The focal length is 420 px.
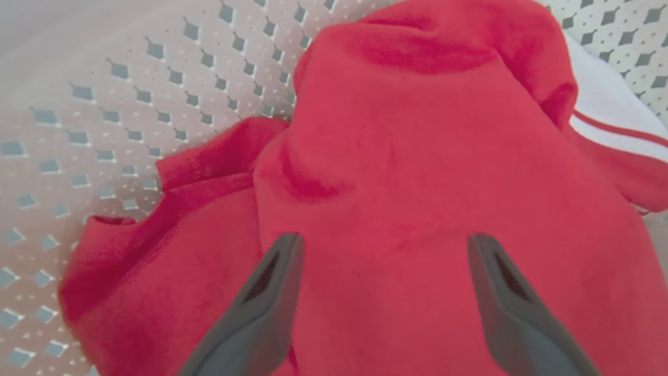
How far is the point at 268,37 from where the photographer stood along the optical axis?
16.2cm

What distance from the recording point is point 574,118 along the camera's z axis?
160mm

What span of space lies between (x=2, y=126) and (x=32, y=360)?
0.344 feet

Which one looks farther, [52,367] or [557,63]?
[52,367]

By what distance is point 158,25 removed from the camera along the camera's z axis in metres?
0.133

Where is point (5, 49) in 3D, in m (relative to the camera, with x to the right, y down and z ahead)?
(-0.082, -0.035, 0.113)

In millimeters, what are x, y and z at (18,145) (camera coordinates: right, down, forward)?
(-98, -13, 142)

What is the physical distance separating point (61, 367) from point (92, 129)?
0.107 metres

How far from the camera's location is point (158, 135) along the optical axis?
18.1 cm

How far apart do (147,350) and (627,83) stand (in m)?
0.219

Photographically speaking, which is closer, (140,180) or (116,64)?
(116,64)

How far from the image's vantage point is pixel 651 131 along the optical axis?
153 mm

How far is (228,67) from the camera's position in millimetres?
166

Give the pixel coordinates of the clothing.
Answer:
(428,174)

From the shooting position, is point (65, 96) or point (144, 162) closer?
point (65, 96)

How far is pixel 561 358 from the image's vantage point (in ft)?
0.202

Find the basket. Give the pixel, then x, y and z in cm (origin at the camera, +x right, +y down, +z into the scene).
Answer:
(105, 19), at (-6.1, -4.6, 12.1)

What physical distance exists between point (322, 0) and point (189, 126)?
0.077 meters

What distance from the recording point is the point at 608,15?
0.148 m
